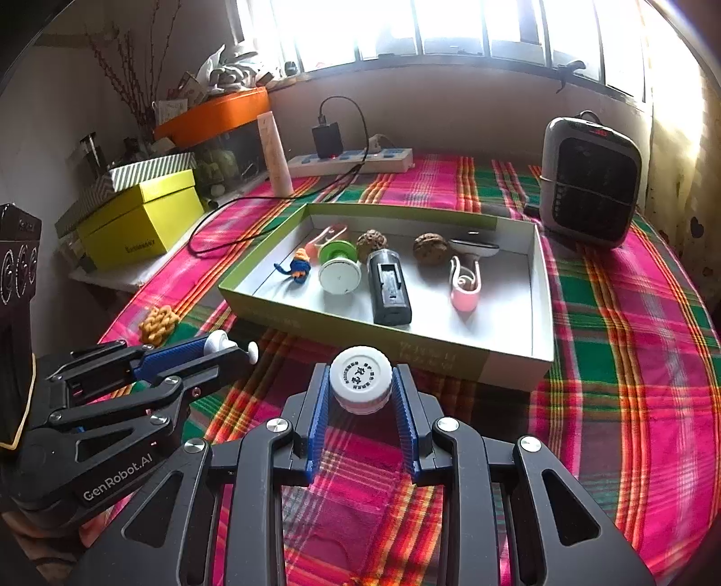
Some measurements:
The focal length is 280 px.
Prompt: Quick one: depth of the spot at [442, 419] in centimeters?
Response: ~8.0 cm

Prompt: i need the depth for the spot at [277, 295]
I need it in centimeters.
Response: ~24.1 cm

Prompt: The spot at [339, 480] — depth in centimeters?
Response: ~12.8 cm

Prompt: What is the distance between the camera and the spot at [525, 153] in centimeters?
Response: ~44.3 cm

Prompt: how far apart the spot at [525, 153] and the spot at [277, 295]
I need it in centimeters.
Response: ~56.0 cm

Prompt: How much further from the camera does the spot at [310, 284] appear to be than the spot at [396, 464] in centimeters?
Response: ~11.4 cm

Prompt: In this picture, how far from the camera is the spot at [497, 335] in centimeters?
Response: ~17.5 cm

